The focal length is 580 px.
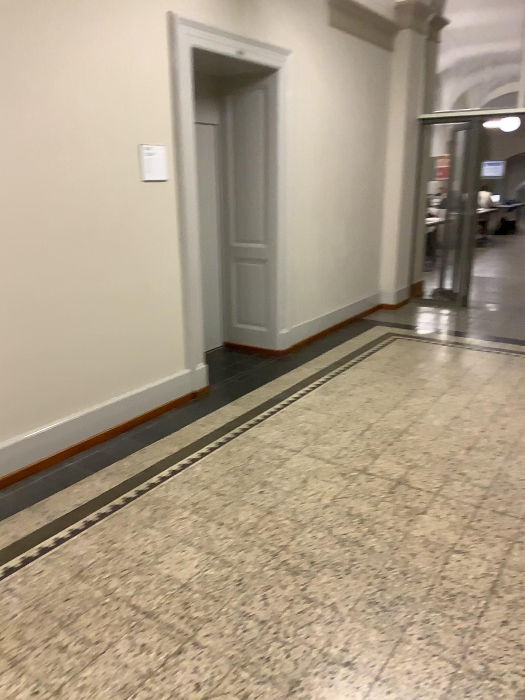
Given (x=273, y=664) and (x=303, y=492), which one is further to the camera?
(x=303, y=492)

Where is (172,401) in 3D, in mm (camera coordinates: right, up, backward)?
(-617, -413, -4008)

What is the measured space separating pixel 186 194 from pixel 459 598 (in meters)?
2.90

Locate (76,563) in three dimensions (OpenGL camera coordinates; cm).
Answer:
(-76, -91, -238)

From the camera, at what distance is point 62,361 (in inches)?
128

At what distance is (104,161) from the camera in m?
3.26

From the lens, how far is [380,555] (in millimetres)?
2424

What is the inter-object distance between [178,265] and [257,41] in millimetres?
1767

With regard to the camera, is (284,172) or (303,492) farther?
(284,172)

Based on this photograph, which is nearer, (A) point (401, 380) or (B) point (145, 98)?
(B) point (145, 98)

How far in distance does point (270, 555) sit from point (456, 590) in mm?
742

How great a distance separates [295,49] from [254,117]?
603 mm

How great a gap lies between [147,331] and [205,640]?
2.17 m

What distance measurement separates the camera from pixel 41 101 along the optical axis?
288cm

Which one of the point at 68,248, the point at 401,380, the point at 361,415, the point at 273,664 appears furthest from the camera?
the point at 401,380

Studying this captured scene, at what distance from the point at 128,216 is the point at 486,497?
252 cm

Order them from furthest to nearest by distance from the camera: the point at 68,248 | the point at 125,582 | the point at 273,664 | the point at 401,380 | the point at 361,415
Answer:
1. the point at 401,380
2. the point at 361,415
3. the point at 68,248
4. the point at 125,582
5. the point at 273,664

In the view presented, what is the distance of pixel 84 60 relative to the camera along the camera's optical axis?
3.06 m

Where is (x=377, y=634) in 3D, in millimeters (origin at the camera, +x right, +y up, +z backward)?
(401, -1011, -2004)

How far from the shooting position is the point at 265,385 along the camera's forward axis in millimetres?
4395

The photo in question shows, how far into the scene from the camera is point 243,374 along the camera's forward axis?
15.2ft

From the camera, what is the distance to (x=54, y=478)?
9.98 ft

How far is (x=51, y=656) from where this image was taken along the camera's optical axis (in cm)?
191
